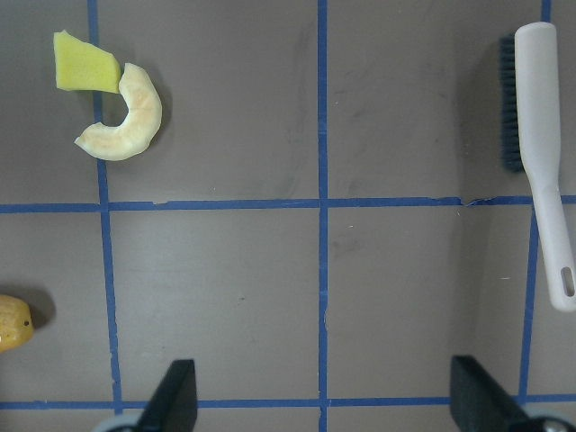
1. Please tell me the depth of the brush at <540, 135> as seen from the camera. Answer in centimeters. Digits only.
39.9
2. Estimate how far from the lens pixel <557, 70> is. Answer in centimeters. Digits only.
40.0
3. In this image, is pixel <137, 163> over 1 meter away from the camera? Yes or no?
No.
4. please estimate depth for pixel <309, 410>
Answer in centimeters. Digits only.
50.0
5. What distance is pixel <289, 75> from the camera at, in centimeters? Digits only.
44.7
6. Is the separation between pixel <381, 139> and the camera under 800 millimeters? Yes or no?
Yes.
